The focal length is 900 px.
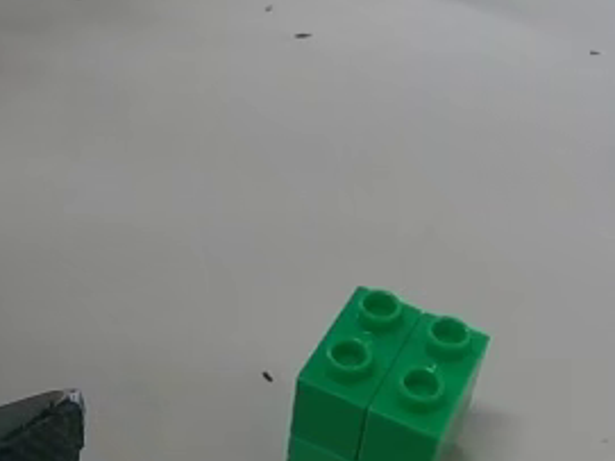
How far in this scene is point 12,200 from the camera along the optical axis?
0.859ft

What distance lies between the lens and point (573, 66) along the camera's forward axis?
350 millimetres

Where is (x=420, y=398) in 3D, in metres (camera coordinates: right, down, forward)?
(0.022, 0.033, 0.175)

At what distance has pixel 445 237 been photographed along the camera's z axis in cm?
26.6

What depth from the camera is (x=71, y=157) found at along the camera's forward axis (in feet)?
0.913

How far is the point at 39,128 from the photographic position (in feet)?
0.944

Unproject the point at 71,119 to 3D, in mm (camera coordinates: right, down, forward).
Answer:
(-76, -35, 292)

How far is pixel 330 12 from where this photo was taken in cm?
35.6

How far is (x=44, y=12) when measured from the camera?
33.8cm

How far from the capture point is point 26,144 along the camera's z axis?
11.07 inches

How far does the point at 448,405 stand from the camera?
0.178 metres
